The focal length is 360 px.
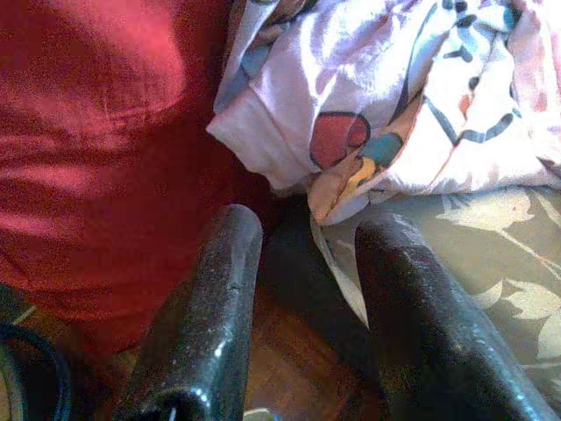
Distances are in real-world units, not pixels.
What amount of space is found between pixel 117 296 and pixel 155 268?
0.190 feet

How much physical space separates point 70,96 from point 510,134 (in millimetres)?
342

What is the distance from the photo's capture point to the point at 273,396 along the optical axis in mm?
595

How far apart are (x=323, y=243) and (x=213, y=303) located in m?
0.383

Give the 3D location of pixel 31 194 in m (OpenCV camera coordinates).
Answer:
(-0.187, -0.012, 0.265)

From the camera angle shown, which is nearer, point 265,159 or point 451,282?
point 451,282

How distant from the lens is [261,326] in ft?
2.145

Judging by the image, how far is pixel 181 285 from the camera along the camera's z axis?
2.69 inches

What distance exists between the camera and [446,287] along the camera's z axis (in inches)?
2.58

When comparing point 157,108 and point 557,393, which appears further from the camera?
point 557,393

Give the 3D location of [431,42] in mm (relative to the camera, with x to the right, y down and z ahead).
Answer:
(134, -148, 310)

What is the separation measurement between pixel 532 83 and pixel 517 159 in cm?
8.5

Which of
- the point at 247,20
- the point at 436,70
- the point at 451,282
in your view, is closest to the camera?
the point at 451,282

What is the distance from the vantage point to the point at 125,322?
0.505 m

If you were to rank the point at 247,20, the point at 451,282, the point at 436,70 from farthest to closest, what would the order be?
the point at 436,70
the point at 247,20
the point at 451,282

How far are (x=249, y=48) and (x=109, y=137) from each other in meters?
0.141

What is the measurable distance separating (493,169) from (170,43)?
0.272m

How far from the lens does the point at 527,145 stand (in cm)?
30.9

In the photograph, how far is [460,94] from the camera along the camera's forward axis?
30.1 centimetres

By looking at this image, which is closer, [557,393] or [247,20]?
[247,20]

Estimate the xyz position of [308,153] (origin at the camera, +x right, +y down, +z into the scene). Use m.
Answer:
(0.025, -0.050, 0.315)

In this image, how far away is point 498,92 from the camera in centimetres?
31.2

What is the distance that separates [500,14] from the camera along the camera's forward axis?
1.079 feet
